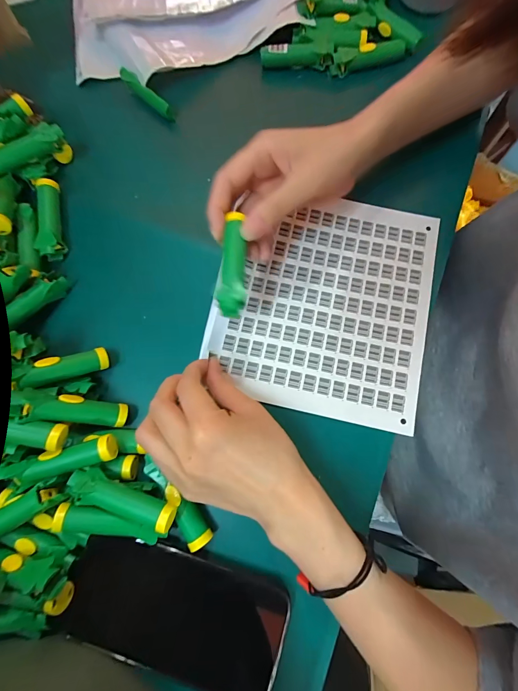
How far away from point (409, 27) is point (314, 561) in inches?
20.49

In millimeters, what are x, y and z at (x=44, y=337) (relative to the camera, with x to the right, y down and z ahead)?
(-201, -7, 290)

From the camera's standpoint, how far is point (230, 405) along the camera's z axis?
0.784 ft

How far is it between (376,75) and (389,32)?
46 millimetres

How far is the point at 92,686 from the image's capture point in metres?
0.199

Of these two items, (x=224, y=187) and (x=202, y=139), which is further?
(x=202, y=139)

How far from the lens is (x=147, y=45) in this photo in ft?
1.146

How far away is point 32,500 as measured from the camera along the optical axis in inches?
9.00

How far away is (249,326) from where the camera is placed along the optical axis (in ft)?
0.942

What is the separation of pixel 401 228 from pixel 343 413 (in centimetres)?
18.8

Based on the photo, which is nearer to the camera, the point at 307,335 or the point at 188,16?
the point at 307,335

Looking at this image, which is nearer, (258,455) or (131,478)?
(258,455)

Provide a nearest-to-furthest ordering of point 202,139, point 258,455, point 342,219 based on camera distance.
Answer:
point 258,455
point 342,219
point 202,139

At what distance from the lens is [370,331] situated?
0.928ft

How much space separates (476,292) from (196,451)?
0.998 ft

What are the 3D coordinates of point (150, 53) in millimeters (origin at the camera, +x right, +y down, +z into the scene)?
(-121, -324, 345)

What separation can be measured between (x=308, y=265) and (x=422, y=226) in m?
0.119

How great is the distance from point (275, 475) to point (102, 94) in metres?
0.460

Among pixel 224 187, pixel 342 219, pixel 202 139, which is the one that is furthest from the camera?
pixel 202 139

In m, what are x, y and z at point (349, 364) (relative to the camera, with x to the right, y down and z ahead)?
(0.081, 0.017, 0.278)

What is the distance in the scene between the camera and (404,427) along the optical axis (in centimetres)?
26.5

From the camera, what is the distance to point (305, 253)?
0.299 metres

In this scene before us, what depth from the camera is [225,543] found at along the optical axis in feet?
0.821
